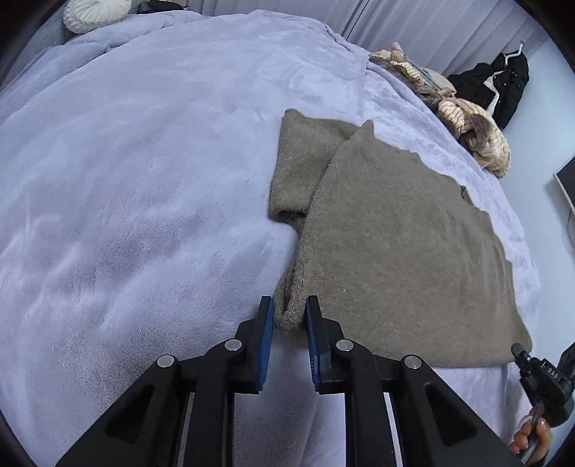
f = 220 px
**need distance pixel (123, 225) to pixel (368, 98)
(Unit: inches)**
19.7 in.

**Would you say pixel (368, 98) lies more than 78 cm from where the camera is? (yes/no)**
No.

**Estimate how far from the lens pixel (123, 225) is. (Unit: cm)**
11.9 cm.

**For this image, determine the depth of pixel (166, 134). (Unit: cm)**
16.0 cm.

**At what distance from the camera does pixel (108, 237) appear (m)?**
0.112 m.

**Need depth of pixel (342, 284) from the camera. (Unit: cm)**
15.0 cm.

